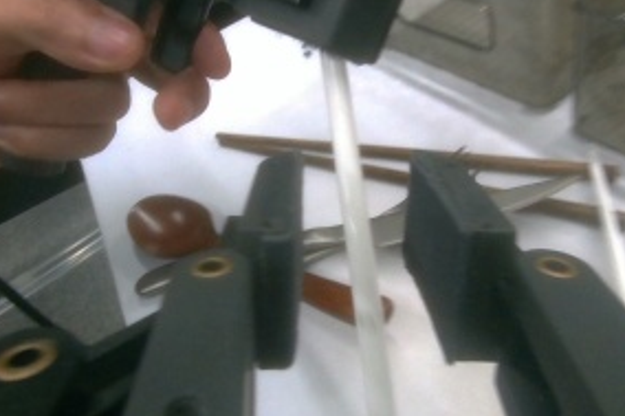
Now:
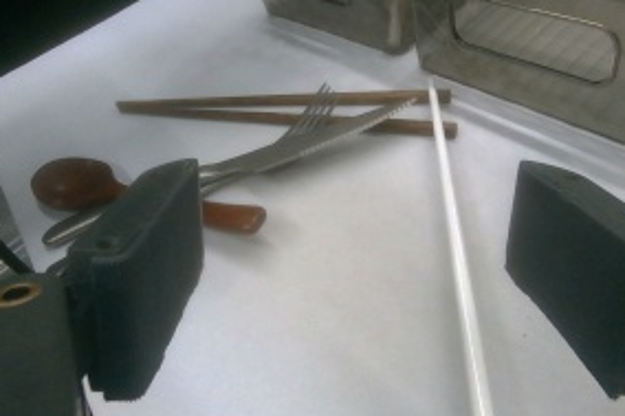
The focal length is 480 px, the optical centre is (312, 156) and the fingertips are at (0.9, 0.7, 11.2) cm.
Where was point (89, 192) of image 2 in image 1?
[185, 238]
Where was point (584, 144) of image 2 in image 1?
out of view
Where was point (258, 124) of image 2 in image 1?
[376, 181]
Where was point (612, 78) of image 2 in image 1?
out of view
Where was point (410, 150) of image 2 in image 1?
[568, 241]
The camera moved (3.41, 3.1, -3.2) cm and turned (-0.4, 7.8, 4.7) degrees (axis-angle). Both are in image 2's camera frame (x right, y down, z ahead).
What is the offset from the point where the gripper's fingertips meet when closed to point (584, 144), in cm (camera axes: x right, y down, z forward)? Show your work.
Match in image 1: out of view, so can't triangulate
Depth by eye ≈ 23.3 cm
Right of the camera = (x − centre x) × depth ÷ focal length = (584 − 312) × 23.3 ÷ 480 = 13.2 cm
Down from the camera = (y − centre y) × depth ÷ focal length = (144 − 156) × 23.3 ÷ 480 = -0.6 cm
Offset = (right, down, depth) − fingertips = (13.2, -0.6, 23.3) − (0.9, 0.7, 11.2) = (12.3, -1.3, 12.1) cm
Between the fingers? no
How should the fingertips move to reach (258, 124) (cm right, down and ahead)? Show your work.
Match in image 1: (376, 181)
Lens distortion: small
Corrected for the turn = (376, 181) rotated by (0.4, -7.8, -4.7) degrees = (312, 175)
Shift in x = 312 − 258 = 54 px
Pixels from centre = 312 − 312 = 0 px
Depth = (focal length × move right − pixels from centre × move ahead) ÷ shift = (480 × 3.41 − 0 × (-3.2)) ÷ 54 = (1636.8 − 0) ÷ 54 = 1636.8 ÷ 54 = 30.3 cm
Right of the camera = (x − centre x) × depth ÷ focal length = (258 − 312) × 30.3 ÷ 480 = -3.4 cm
Down from the camera = (y − centre y) × depth ÷ focal length = (124 − 156) × 30.3 ÷ 480 = -2.0 cm
Offset = (right, down, depth) − fingertips = (-3.4, -2.0, 30.3) − (0.9, 0.7, 11.2) = (-4.3, -2.7, 19.1) cm
Between the fingers? no
